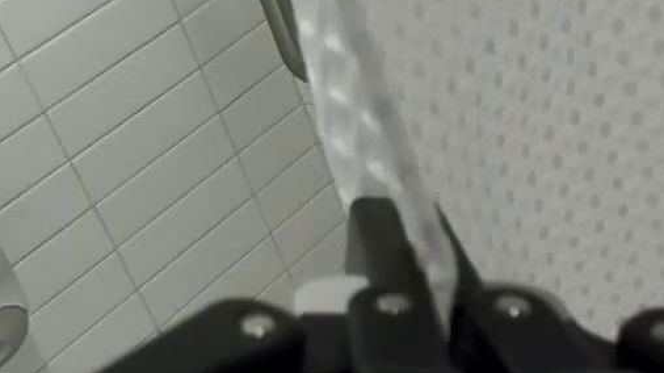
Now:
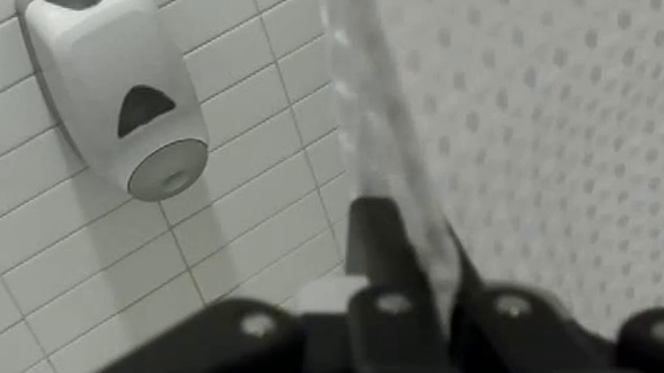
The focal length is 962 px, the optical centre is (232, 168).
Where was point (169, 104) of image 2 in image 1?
out of view
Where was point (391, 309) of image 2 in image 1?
on the gripper
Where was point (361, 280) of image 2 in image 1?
on the gripper
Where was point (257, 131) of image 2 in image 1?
[85, 282]
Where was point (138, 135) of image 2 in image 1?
out of view
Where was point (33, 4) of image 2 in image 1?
out of view
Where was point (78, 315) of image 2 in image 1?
out of view
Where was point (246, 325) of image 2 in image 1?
on the gripper
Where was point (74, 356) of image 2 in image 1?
out of view
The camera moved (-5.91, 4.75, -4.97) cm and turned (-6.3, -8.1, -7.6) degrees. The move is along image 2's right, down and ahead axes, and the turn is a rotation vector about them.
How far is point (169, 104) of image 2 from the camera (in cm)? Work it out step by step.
Same point in image 1: out of view, so can't triangulate
Depth by eye ≈ 117.6 cm
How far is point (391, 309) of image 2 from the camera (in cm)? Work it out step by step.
Same point in image 1: it moves with the camera, so can't triangulate
Depth by eye ≈ 12.6 cm
